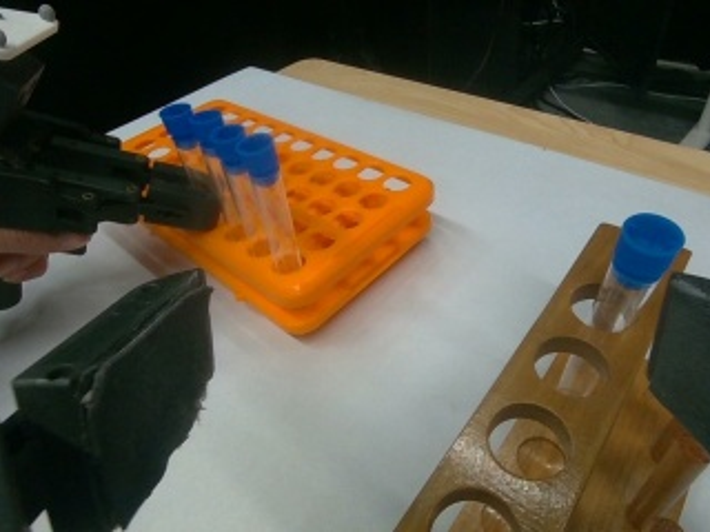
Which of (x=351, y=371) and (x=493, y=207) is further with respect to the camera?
(x=493, y=207)

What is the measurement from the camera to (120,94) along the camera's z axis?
42.41 inches

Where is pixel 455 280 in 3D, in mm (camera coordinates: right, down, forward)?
(63, 9, 299)

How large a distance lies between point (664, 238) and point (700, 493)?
0.133 m

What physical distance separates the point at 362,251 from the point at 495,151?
0.195 m

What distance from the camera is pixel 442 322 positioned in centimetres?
27.6

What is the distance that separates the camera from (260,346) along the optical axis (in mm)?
281

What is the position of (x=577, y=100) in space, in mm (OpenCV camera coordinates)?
(814, -602, 1708)

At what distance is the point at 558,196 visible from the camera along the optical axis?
0.345 metres

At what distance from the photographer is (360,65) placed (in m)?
1.577

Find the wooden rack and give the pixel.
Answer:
(555, 433)

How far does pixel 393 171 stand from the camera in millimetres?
309

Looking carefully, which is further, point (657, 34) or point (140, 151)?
point (657, 34)

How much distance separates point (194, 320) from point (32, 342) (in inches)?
11.40

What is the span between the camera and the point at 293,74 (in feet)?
2.075

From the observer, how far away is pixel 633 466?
187 mm

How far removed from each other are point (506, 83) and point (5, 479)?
66.57 inches
